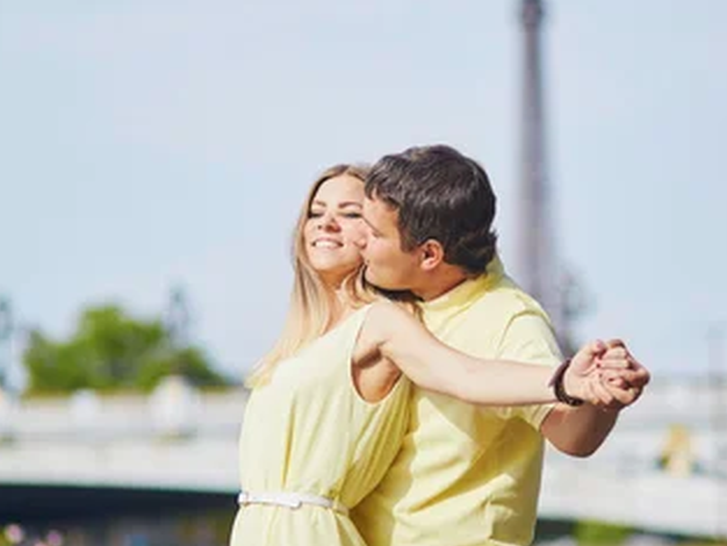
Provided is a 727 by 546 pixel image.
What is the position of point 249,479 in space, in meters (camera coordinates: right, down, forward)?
(-0.18, 0.33, 4.03)

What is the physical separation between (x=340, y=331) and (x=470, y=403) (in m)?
0.28

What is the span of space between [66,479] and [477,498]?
1895 inches

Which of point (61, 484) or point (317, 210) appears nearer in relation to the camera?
point (317, 210)

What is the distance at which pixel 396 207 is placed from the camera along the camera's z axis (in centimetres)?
405

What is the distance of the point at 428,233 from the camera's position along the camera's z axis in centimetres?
404

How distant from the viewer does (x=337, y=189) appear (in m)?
4.39

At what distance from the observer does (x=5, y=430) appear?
2087 inches

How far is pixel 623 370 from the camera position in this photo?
145 inches

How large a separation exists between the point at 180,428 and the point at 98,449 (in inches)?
92.2

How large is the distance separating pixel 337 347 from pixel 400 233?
0.70 ft

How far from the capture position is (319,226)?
173 inches

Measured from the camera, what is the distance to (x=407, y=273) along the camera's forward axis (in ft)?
13.5

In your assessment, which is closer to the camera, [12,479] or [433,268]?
[433,268]

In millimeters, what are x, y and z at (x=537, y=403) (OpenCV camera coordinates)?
(266, 198, 3814)

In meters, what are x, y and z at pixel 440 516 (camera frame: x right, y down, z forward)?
(0.12, 0.39, 3.97)

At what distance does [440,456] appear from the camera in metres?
4.00

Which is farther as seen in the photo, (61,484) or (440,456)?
(61,484)

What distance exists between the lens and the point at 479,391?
384 centimetres

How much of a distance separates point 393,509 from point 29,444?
161 ft

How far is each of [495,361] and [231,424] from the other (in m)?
45.8
